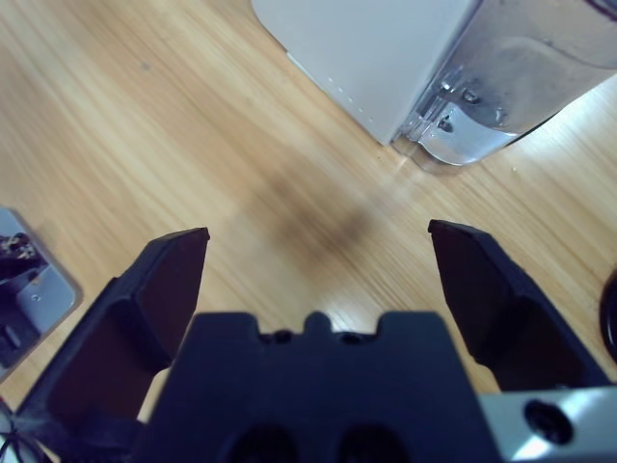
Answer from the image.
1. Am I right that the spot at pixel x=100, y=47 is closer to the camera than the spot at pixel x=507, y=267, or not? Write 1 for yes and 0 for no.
0
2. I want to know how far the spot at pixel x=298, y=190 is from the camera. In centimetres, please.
25.0
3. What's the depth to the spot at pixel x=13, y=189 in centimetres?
24.2
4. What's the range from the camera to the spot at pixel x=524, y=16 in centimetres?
11.1
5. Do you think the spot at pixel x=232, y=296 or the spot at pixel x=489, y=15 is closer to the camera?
spot at pixel x=489, y=15
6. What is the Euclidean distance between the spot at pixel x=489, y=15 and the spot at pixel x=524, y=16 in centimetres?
1.5
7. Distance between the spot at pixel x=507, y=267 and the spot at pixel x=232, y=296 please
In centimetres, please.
20.3
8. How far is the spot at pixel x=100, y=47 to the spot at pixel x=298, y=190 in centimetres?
23.1
